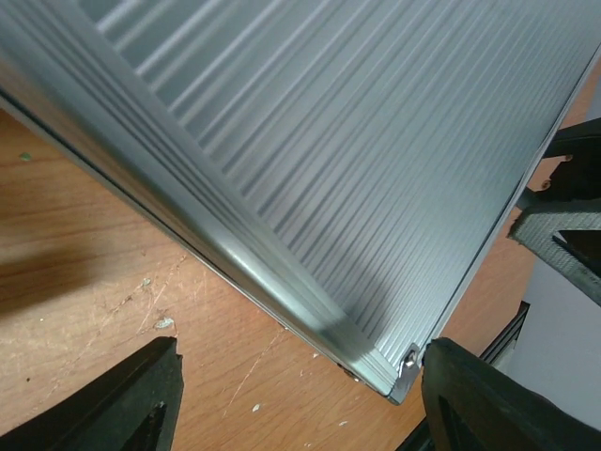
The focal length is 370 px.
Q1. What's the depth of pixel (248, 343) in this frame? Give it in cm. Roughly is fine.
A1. 16

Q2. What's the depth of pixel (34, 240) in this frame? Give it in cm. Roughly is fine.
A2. 9

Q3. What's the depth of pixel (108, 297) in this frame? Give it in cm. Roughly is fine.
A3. 11

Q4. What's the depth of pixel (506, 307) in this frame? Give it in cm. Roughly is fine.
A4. 53

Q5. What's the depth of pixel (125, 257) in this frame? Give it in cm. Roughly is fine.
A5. 11

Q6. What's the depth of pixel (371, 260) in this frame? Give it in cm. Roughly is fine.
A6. 9

